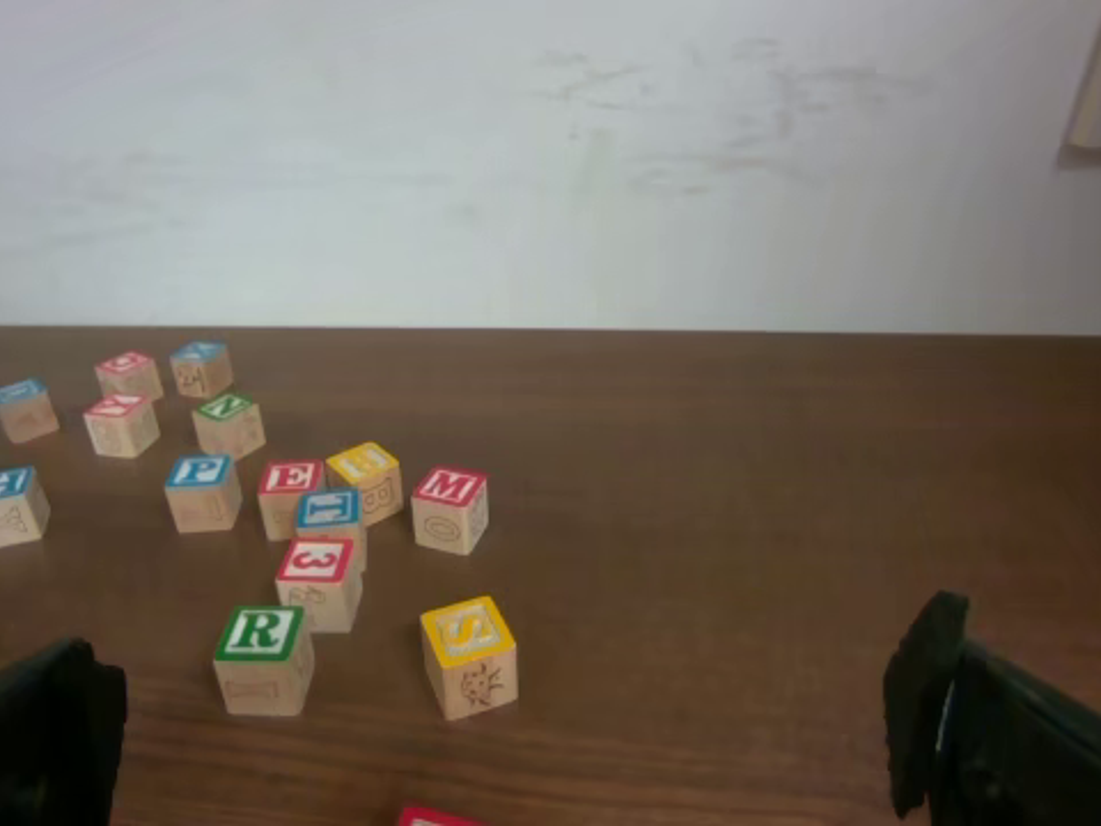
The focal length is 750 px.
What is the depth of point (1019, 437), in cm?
45.5
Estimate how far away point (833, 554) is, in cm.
36.9
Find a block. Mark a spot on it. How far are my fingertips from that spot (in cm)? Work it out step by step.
Where the fingertips would meet: pixel (464, 684), depth ≈ 9.5 cm
Block: pixel (469, 652), depth ≈ 28.4 cm
Forward = object depth − fingertip depth = 28.4 − 9.5 = 18.9 cm
Right of the fingertips ≈ 0.1 cm
Down from the fingertips ≈ 5.8 cm
Total distance = √(forward² + right² + down²) = √(18.9² + 0.1² + 5.8²) = 19.8 cm
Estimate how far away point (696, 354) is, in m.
0.575
